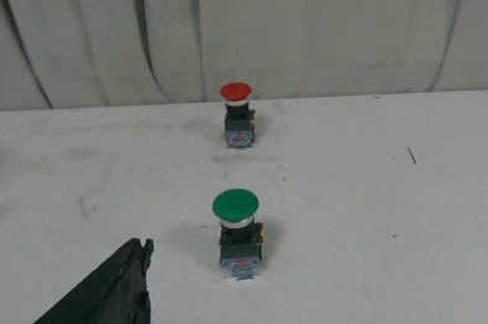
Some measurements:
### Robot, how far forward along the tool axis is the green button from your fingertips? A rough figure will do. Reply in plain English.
Projected onto the approach axis, the distance from the fingertips to the green button comes to 25 cm.

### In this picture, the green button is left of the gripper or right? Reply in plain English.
To bring the tool in line with the green button, nudge it left.

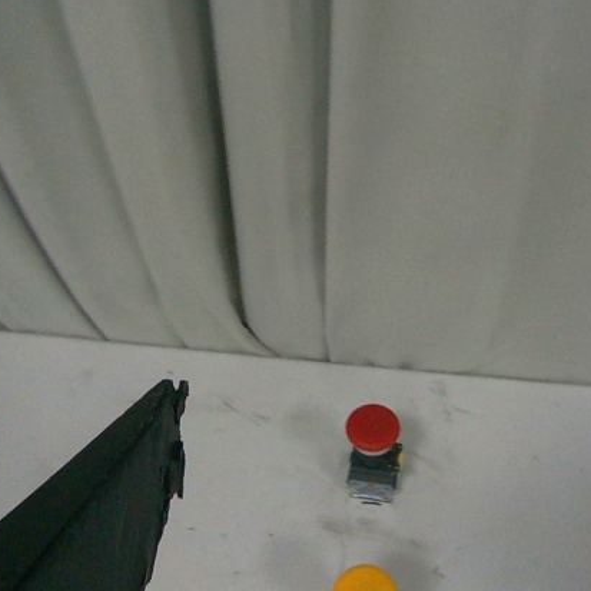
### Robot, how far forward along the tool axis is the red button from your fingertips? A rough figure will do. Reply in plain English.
Projected onto the approach axis, the distance from the fingertips to the red button comes to 20 cm.

